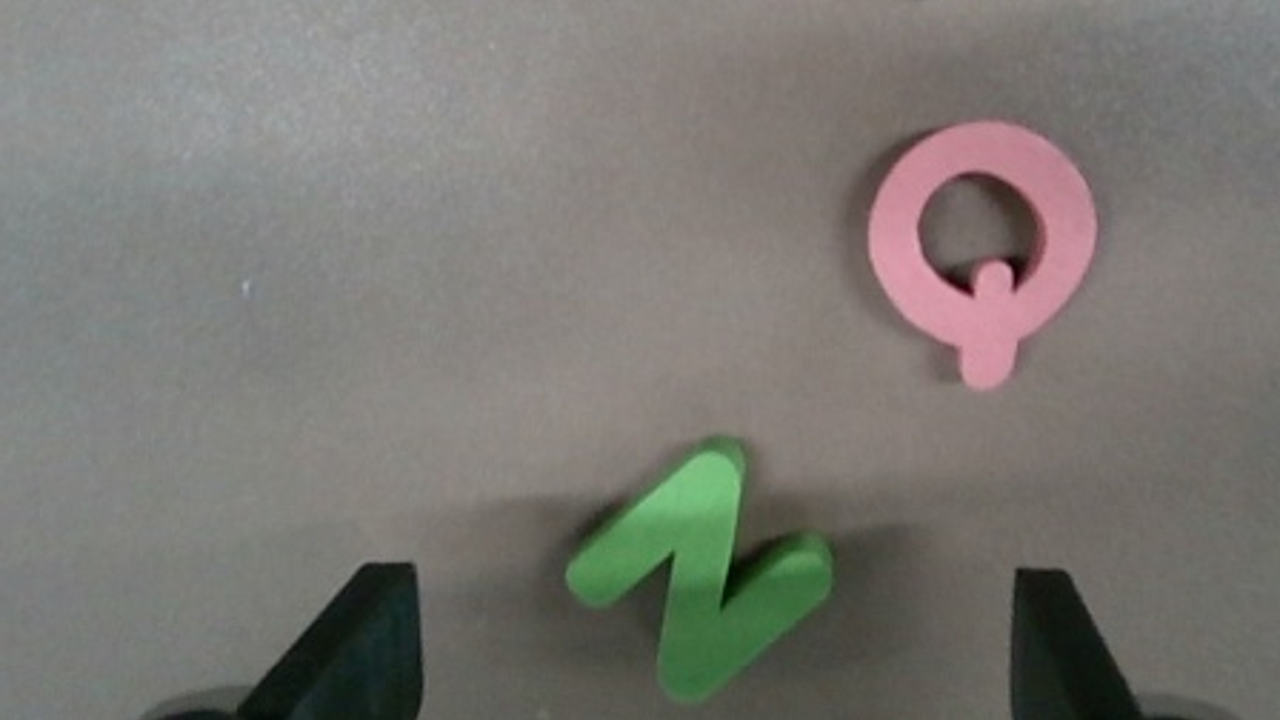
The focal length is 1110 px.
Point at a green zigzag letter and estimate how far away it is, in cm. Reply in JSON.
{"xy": [727, 621], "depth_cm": 16.7}
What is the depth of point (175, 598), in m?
0.175
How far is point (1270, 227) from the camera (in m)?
0.168
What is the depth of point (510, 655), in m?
0.176
